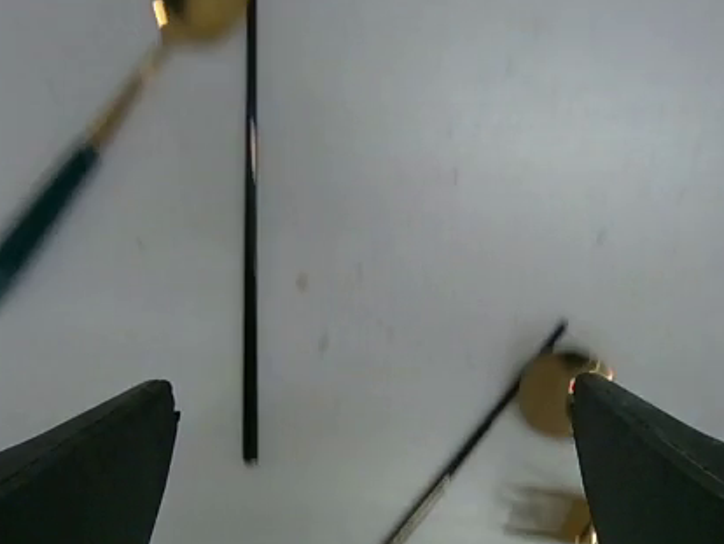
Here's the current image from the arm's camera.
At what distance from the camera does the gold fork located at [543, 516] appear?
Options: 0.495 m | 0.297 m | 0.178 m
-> 0.297 m
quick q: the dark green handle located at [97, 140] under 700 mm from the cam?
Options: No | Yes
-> Yes
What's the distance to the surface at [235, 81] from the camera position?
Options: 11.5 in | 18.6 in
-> 11.5 in
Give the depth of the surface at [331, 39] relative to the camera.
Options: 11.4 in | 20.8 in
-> 11.4 in
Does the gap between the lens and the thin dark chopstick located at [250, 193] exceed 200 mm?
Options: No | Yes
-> Yes
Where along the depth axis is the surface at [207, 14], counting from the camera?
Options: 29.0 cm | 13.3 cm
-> 29.0 cm
